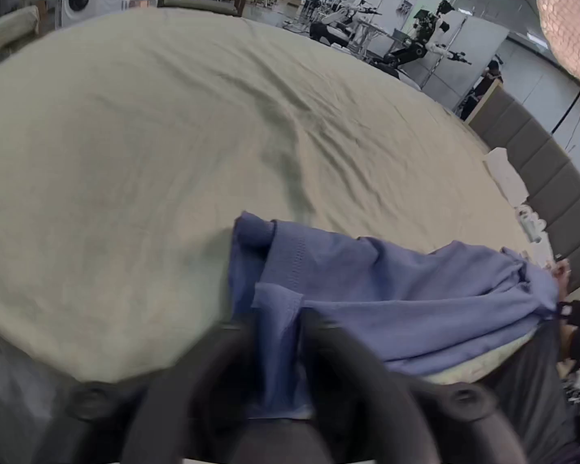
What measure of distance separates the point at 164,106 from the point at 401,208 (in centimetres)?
32.0

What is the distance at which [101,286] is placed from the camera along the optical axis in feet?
0.372

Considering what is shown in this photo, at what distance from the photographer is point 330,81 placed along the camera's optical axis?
17.66 inches

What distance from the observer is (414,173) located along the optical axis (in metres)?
0.344

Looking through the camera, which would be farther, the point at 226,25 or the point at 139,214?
the point at 226,25

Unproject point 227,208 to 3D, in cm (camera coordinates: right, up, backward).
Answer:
(-5.1, 1.9, -18.3)

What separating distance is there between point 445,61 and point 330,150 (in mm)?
3821

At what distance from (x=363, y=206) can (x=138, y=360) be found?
242 mm

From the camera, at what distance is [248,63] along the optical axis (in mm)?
365

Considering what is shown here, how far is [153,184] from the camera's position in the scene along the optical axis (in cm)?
16.9

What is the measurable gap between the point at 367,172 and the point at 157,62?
0.388m

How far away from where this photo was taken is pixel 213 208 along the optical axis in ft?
0.583

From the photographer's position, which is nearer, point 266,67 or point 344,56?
point 266,67

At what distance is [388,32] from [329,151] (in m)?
4.164

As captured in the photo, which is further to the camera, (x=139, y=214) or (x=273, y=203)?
(x=273, y=203)

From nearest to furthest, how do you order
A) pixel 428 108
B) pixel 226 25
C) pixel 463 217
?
pixel 463 217 → pixel 226 25 → pixel 428 108

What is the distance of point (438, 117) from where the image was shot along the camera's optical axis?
2.397 ft

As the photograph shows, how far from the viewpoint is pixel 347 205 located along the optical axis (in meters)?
0.236

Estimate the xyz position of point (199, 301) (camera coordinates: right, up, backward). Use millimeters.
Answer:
(-57, -45, -136)

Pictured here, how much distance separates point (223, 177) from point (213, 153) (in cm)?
3.2

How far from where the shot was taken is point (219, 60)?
338 mm

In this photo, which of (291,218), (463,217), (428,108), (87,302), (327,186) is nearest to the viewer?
(87,302)

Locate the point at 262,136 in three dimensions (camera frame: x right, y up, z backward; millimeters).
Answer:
(-31, 110, -249)
